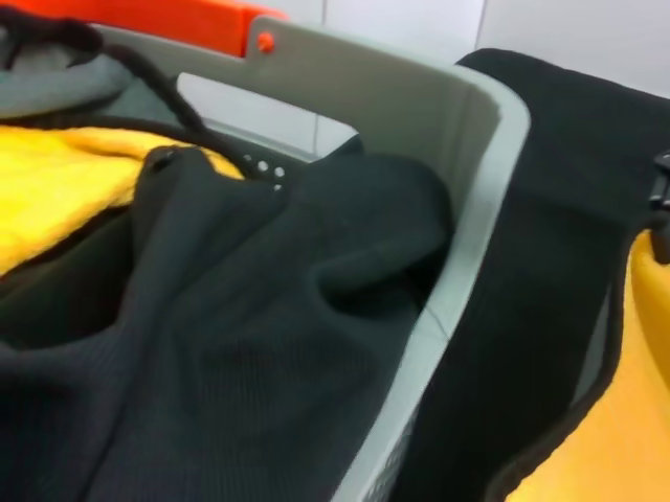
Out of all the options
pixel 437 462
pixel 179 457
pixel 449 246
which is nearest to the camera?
pixel 179 457

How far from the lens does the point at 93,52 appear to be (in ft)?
1.009

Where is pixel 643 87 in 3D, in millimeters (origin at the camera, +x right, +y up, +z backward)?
(381, 202, -778)

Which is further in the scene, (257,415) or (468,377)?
(468,377)

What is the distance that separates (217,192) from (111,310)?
39 millimetres

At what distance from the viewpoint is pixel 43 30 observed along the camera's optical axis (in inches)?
12.01

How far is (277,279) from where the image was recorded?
158mm

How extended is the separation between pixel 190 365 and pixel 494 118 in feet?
0.444

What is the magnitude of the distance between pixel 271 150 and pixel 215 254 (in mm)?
160

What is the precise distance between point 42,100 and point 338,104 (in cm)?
12.9

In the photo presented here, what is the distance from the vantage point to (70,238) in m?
0.240

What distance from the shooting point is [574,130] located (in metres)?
0.650

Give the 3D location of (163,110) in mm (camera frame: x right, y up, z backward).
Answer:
(-77, 67, -300)

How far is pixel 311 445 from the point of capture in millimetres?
132

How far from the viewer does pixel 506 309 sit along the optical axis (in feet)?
1.441

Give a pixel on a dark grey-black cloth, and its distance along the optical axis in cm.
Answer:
[263,344], 14.4 cm

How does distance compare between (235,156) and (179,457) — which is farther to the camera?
(235,156)

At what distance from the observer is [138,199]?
0.560 feet
